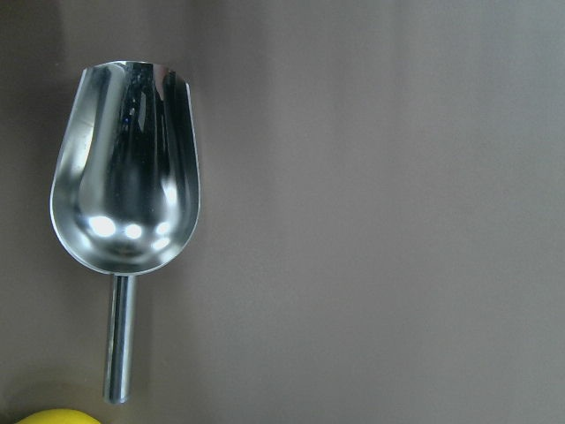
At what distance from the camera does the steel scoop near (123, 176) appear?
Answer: It's roughly 28.1 centimetres from the lens.
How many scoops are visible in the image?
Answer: One scoop.
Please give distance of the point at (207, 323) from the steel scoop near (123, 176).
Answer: Approximately 14.2 centimetres.
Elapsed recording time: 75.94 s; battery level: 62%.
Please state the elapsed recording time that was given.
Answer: The elapsed recording time is 75.94 s.
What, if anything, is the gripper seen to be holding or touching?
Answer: The gripper is not seen to be holding or touching anything.
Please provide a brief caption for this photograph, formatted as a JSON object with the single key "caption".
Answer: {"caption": "A shiny metal scoop lying on a plain grey-brown surface, with a rounded yellow shape at the lower left edge."}
